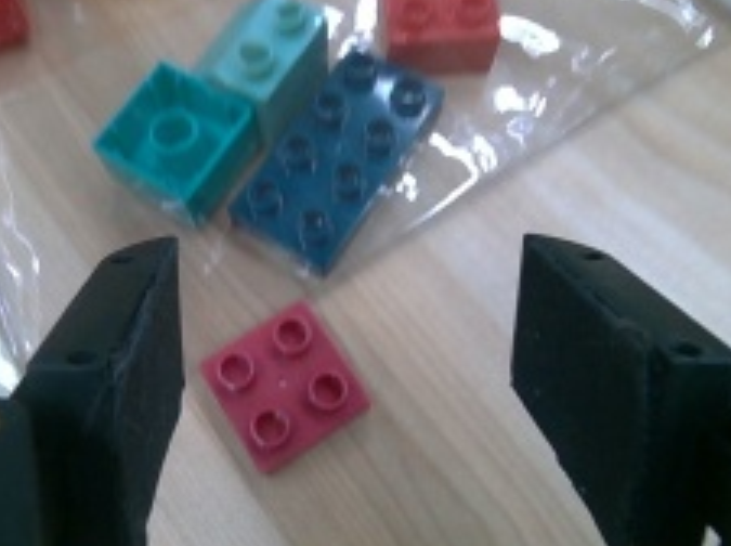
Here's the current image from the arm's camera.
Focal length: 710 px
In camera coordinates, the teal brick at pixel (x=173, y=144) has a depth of 195 mm.
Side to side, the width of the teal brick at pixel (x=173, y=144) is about 36 mm.
